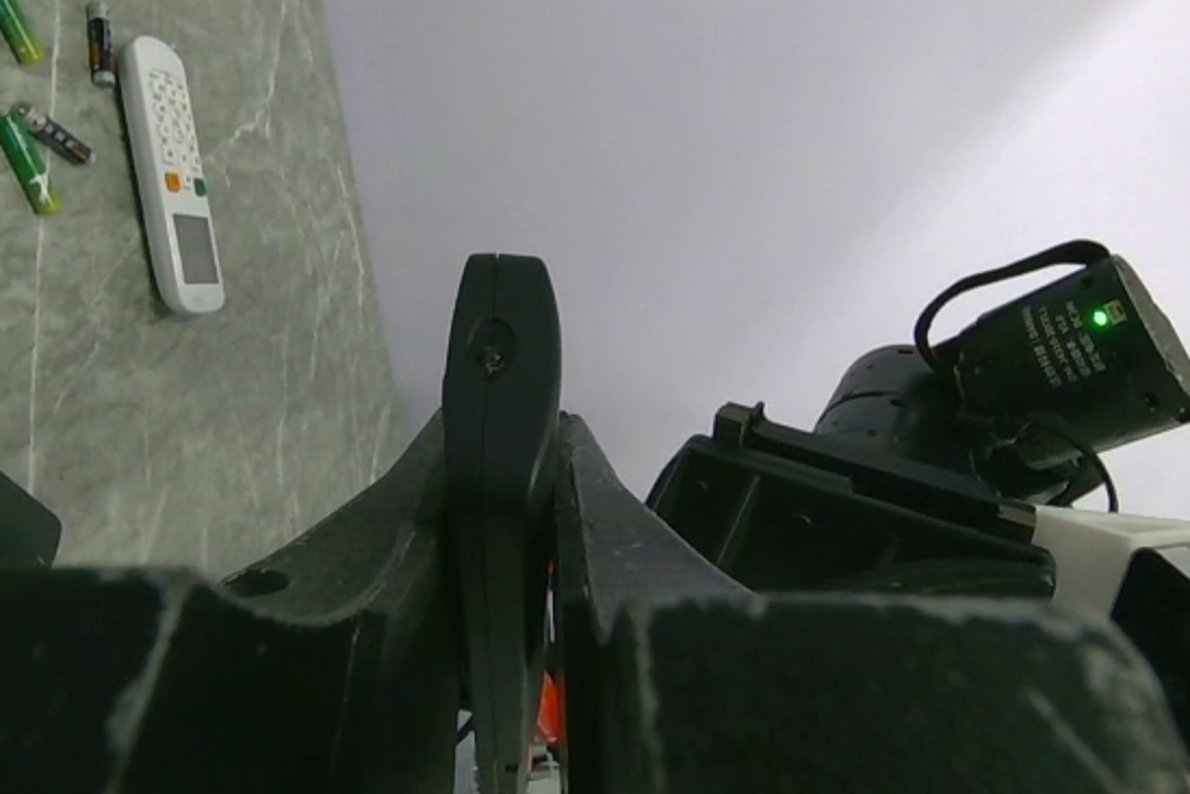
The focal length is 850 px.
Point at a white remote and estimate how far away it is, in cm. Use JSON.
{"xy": [161, 135], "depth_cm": 42.9}
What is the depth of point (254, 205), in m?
0.57
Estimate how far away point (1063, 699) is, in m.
0.03
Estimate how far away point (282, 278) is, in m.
0.60
